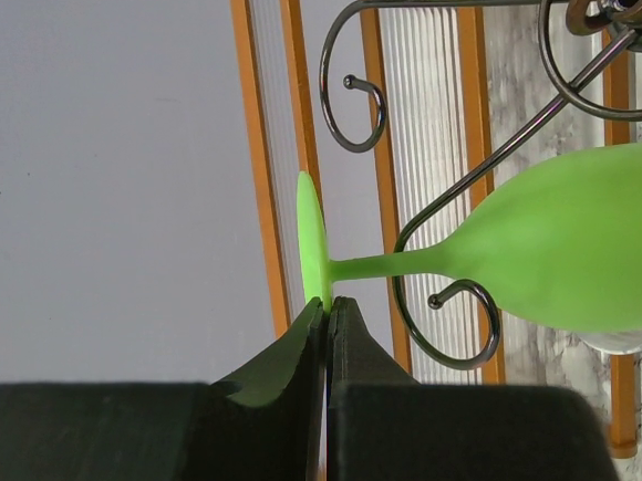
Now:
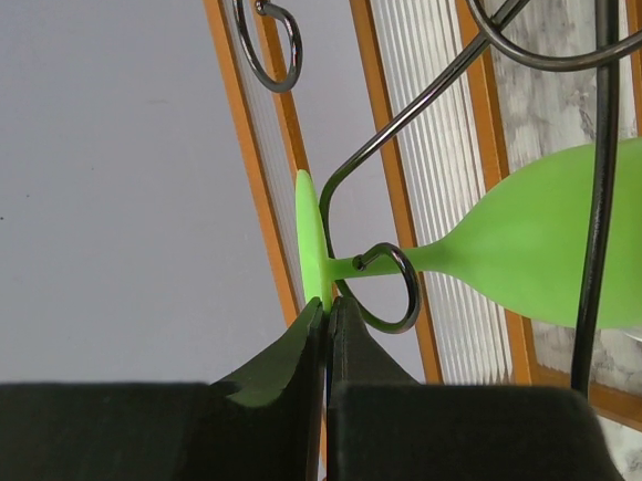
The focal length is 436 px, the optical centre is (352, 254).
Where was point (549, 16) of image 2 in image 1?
[536, 68]
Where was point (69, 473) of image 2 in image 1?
on the gripper
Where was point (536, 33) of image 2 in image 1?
[523, 81]
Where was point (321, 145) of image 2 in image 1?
hidden
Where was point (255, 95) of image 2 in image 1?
[271, 100]
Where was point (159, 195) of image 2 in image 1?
[158, 189]
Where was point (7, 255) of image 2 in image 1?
[0, 230]
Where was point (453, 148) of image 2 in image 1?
[439, 177]
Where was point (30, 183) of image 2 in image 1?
[34, 162]
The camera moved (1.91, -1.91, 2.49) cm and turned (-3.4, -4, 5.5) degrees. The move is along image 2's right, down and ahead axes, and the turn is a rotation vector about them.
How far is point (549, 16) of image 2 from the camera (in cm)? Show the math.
Same point in image 1: (536, 68)
Lens distortion: small
Without the rotation = (536, 68) rotated by (3.4, 4, -5.5) degrees = (558, 10)
Shift in x = 558 − 549 = 9 px, too small to triangulate
Estimated depth ≈ 40.5 cm
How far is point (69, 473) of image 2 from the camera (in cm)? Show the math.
Same point in image 1: it moves with the camera, so can't triangulate
Estimated depth ≈ 3.0 cm
